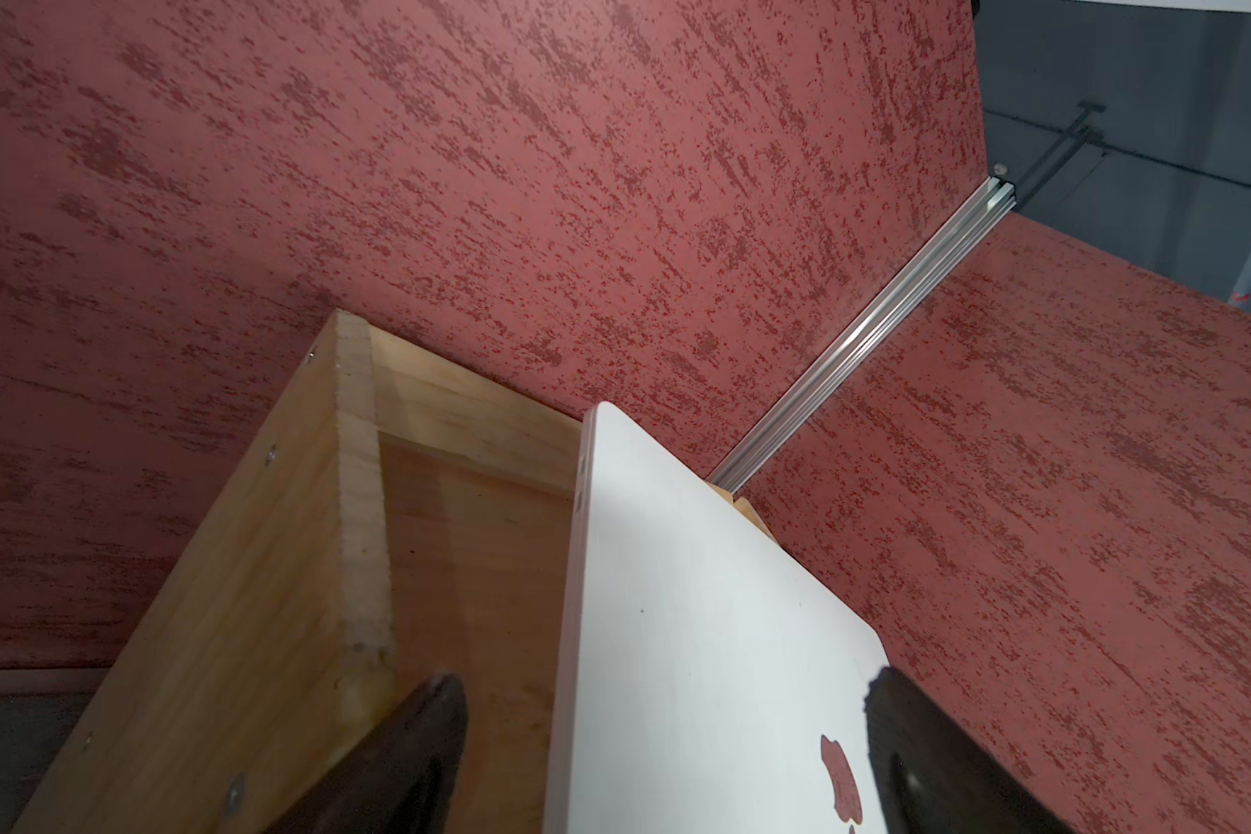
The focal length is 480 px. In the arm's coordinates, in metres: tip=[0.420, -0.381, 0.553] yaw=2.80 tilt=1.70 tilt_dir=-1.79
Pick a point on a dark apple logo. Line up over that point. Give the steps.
Dark apple logo: pixel (831, 752)
Where the gripper would land: (567, 784)
Offset right in the image ≈ 0.127 m
Offset up in the image ≈ 0.081 m
Image right, in the arm's axes = (cos(yaw), sin(yaw)) = (cos(2.80), sin(2.80)) = (-0.942, 0.335)
Image up, in the arm's axes = (-sin(yaw), cos(yaw)) = (-0.335, -0.942)
Move = offset right · image right + offset up · image up = 0.127 · (-0.942, 0.335) + 0.081 · (-0.335, -0.942) = (-0.147, -0.034) m
New position = tip + move = (0.420, -0.381) + (-0.147, -0.034) = (0.273, -0.415) m
Length of the move = √((-0.147)² + (-0.034)²) = 0.151 m
Lined up to begin with (within 0.02 m)? 0.151 ≥ 0.02, so no
